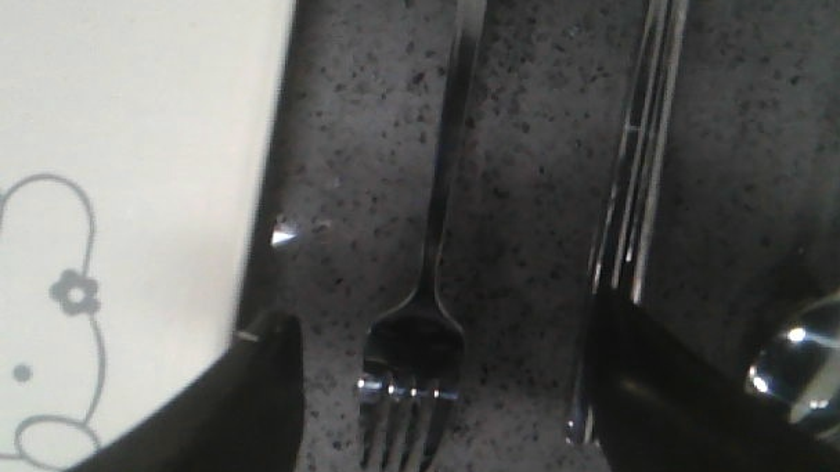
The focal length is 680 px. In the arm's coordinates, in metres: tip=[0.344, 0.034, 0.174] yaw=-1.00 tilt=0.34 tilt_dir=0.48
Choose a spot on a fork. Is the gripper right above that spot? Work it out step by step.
Fork: pixel (413, 355)
Spot straight below the gripper: (446, 294)
Offset right in the picture ≈ -0.008 m
Offset up in the picture ≈ -0.015 m
Picture right, in the arm's axes = (cos(yaw), sin(yaw)) = (cos(-1.00), sin(-1.00)) = (0.540, -0.841)
Picture up, in the arm's axes = (-sin(yaw), cos(yaw)) = (0.841, 0.540)
Move = offset right × picture right + offset up × picture up = -0.008 × (0.540, -0.841) + (-0.015) × (0.841, 0.540) = (-0.017, -0.001) m
Target = tip + move = (0.344, 0.034) + (-0.017, -0.001) = (0.327, 0.033) m
Length of the move = √((-0.017)² + (-0.001)²) = 0.017 m
Lined up (within 0.02 m)? 0.017 < 0.02, so yes
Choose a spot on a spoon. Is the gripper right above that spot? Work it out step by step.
Spoon: pixel (819, 371)
Spot straight below the gripper: (446, 294)
Offset right in the picture ≈ 0.096 m
Offset up in the picture ≈ -0.024 m
Picture right, in the arm's axes = (cos(yaw), sin(yaw)) = (cos(-1.00), sin(-1.00)) = (0.540, -0.841)
Picture up, in the arm's axes = (-sin(yaw), cos(yaw)) = (0.841, 0.540)
Move = offset right × picture right + offset up × picture up = 0.096 × (0.540, -0.841) + (-0.024) × (0.841, 0.540) = (0.032, -0.094) m
Target = tip + move = (0.344, 0.034) + (0.032, -0.094) = (0.376, -0.060) m
Length of the move = √(0.032² + (-0.094)²) = 0.099 m
Lined up (within 0.02 m)? 0.099 ≥ 0.02, so no
